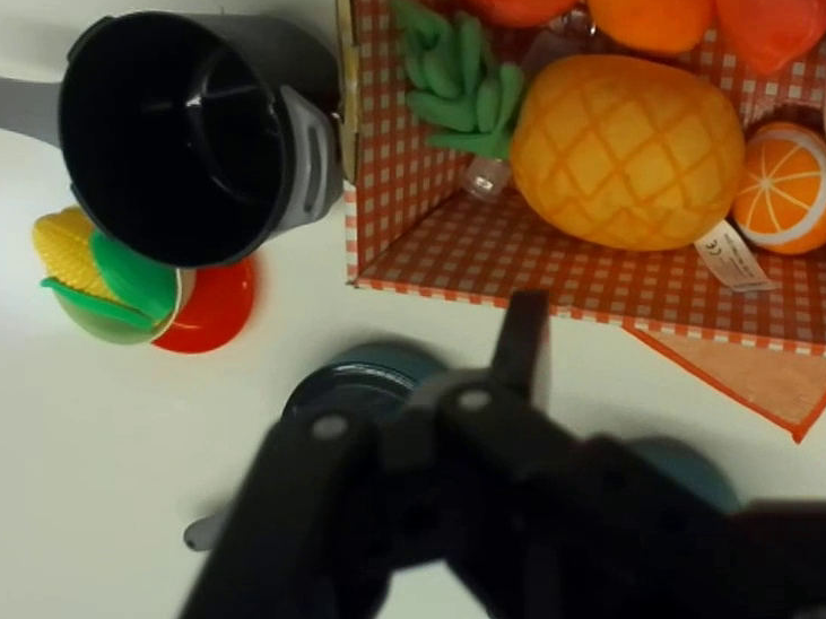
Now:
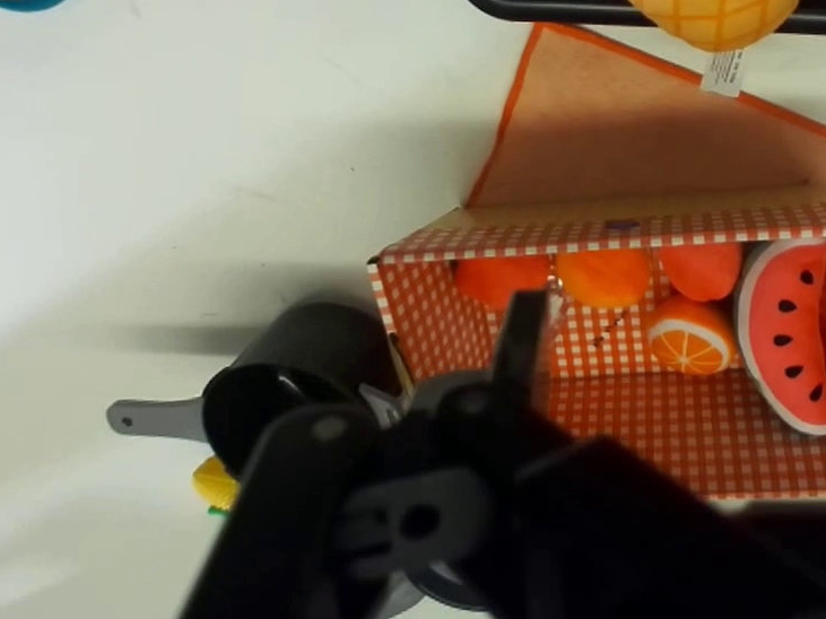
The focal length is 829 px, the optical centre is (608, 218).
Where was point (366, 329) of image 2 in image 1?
[315, 60]
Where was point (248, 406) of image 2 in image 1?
[132, 122]
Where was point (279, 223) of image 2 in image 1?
out of view
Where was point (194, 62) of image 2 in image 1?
out of view
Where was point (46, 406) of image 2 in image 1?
out of view
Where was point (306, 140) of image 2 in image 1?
out of view
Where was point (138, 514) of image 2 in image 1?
out of view
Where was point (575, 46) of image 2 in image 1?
out of view
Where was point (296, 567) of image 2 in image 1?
on the gripper
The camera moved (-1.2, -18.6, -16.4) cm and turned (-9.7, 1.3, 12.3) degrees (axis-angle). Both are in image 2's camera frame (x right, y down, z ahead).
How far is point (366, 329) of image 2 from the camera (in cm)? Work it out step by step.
In image 1: (315, 60)
Lens distortion: small
With the camera's turn undone = (315, 60) rotated by (9.7, -1.3, -12.3) degrees = (237, -20)
Shift in y = -20 - 329 = -349 px
Pixels from centre = -20 - 218 = -238 px
Depth = (focal length * move down - pixels from centre * move ahead) / shift = (829 * (-18.6) - (-238) * (-16.4)) / (-349) = (-15419.4 - 3903.2) / (-349) = -19322.6 / (-349) = 55.4 cm
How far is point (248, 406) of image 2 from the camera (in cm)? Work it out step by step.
In image 1: (132, 122)
Lens distortion: small
With the camera's turn undone = (132, 122) rotated by (9.7, -1.3, -12.3) degrees = (70, 86)
Shift in y = 86 - 406 = -320 px
Pixels from centre = 86 - 218 = -132 px
Depth = (focal length * move down - pixels from centre * move ahead) / shift = (829 * (-18.6) - (-132) * (-16.4)) / (-320) = (-15419.4 - 2164.8) / (-320) = -17584.2 / (-320) = 55.0 cm
